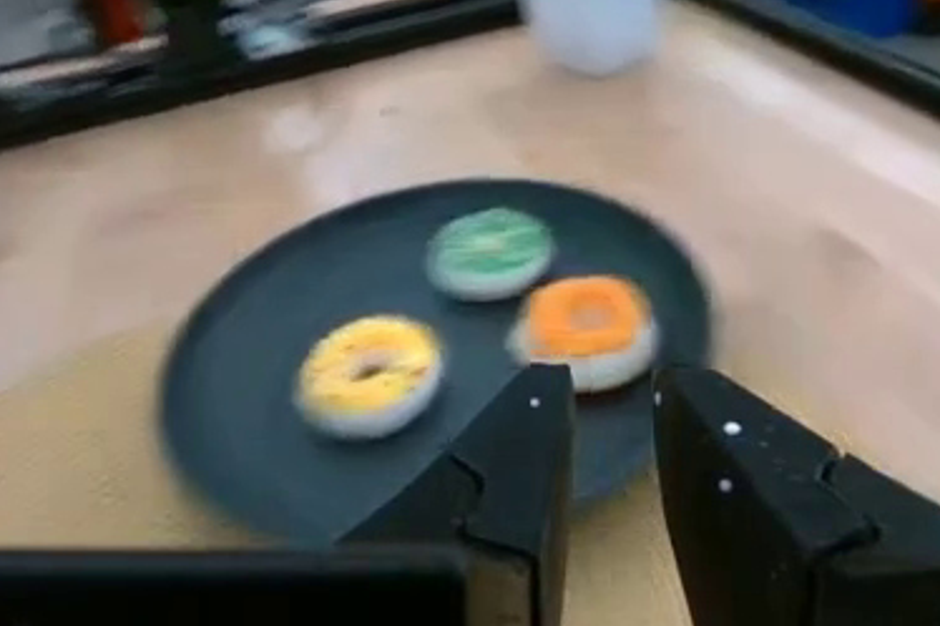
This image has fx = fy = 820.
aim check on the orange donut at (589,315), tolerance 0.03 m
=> Nope.
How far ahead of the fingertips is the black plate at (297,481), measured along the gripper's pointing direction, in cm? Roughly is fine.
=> Approx. 12 cm.
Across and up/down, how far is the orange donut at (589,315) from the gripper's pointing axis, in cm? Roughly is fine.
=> It's 1 cm to the right and 7 cm down.
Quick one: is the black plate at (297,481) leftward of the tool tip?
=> Yep.
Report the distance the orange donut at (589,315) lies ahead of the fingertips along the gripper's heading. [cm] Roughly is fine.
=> About 16 cm along the axis.
